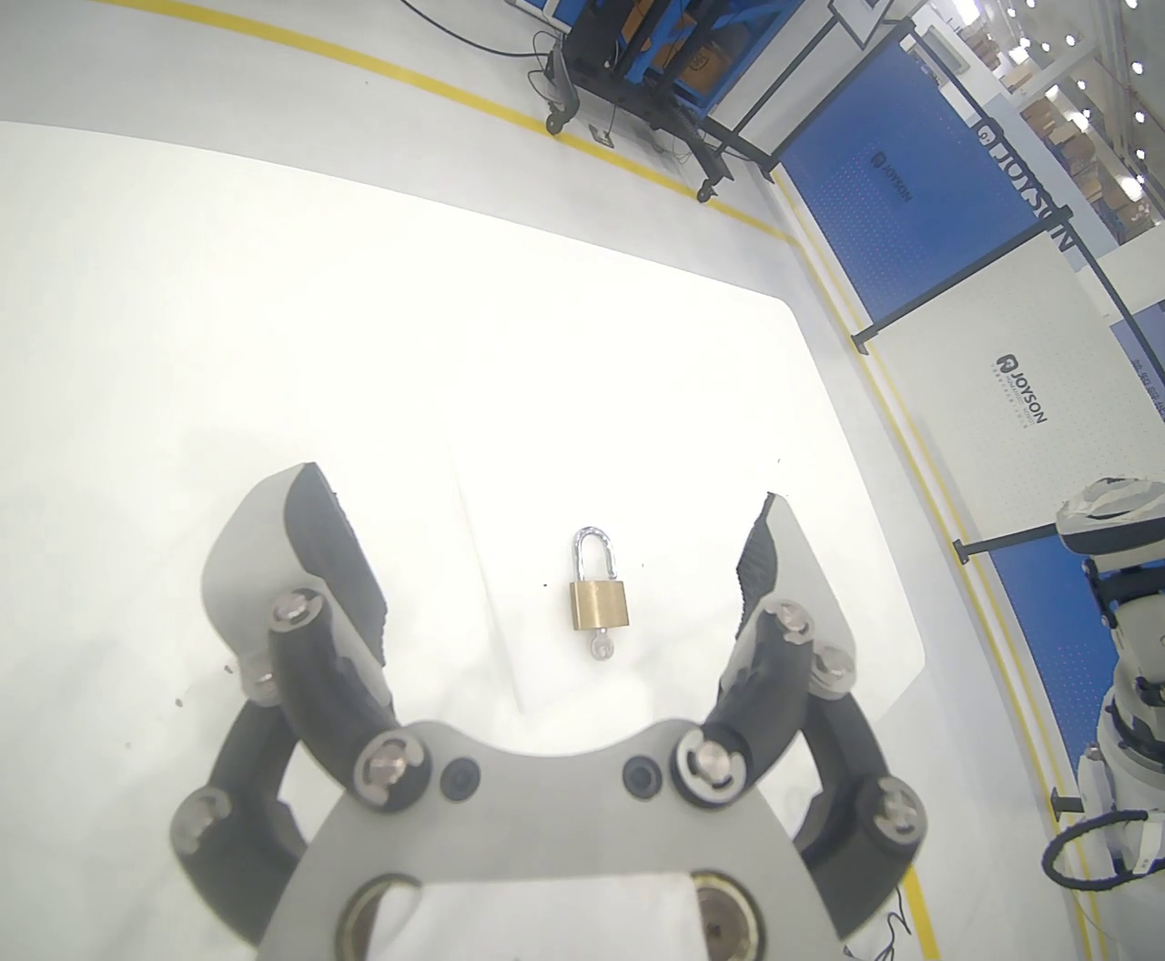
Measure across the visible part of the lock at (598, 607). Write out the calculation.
Real size ≈ 9.7 cm
Endpoints: (586, 527), (607, 659)
Apparent size = √((607 - 586)² + (659 - 527)²) = 134 px
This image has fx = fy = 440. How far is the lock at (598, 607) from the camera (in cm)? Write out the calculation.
Depth = focal length × real size / apparent size = 440 × 9.7 / 134 = 31.9 cm
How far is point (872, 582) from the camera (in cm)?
57.9
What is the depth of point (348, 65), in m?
1.358
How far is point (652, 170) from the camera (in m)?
2.152
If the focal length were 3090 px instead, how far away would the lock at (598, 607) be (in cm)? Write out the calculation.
Depth = focal length × real size / apparent size = 3090 × 9.7 / 134 = 223.7 cm
